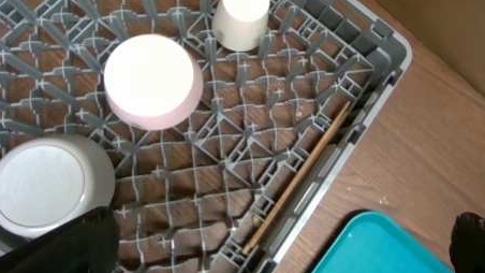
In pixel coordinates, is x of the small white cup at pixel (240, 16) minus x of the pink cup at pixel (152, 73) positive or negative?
positive
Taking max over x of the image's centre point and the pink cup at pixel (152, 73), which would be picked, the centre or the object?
the centre
